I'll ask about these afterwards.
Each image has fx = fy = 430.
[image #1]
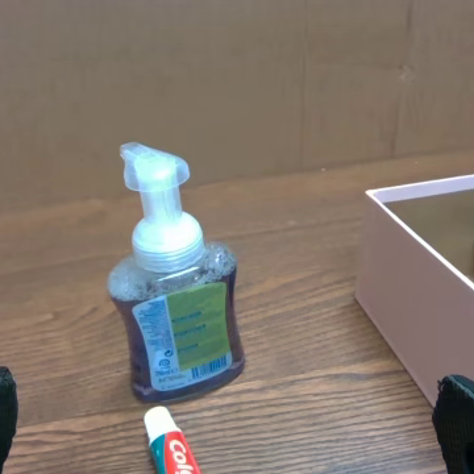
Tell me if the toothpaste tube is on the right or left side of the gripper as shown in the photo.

left

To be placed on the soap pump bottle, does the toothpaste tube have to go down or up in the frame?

up

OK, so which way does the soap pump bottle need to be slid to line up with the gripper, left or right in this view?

right

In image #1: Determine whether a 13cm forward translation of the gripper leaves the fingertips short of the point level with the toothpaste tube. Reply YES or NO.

NO

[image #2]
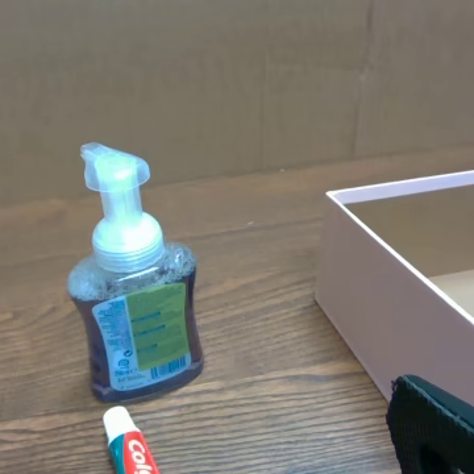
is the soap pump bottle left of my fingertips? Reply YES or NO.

YES

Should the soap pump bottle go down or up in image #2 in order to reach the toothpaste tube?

down

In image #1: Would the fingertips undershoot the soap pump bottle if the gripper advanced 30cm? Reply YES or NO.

NO

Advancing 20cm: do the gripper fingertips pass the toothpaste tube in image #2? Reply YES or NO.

YES

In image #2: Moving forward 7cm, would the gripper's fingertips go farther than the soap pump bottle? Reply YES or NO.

NO

